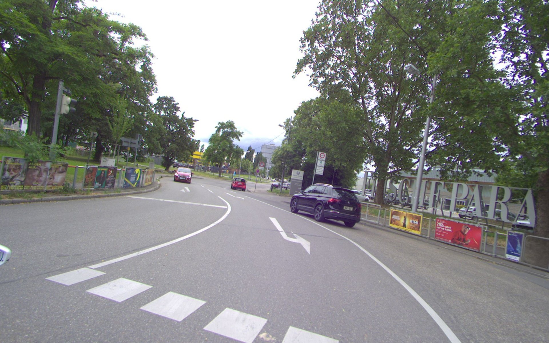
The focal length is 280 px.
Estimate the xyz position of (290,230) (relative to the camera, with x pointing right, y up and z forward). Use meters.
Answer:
(0.44, -1.53, 8.68)

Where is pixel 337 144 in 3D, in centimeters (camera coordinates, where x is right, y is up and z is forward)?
(550, 294, 2499)

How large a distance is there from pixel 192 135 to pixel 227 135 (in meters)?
15.6

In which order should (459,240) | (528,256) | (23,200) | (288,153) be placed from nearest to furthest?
(23,200)
(528,256)
(459,240)
(288,153)

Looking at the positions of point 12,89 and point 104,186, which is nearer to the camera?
point 104,186

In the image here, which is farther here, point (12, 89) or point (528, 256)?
point (12, 89)

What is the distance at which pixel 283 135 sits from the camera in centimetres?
3954

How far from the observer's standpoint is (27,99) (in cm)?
1300

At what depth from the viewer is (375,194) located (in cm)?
3034

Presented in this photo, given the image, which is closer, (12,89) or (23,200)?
(23,200)

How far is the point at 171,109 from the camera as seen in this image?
5030cm

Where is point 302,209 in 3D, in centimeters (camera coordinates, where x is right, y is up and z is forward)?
(130, -140, 1362)

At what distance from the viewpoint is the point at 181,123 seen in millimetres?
45607

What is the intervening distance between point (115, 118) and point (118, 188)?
1665cm

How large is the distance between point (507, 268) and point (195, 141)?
44.4 meters

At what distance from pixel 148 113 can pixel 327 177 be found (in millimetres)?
26353

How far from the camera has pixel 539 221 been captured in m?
13.2

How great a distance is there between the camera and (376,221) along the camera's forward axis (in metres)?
16.8

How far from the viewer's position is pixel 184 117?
46254 millimetres

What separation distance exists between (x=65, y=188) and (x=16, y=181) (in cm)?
176

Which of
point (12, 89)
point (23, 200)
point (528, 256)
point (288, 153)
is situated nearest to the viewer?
point (23, 200)

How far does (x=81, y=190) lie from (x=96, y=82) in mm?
5763

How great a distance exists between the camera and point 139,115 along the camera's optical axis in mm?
37782
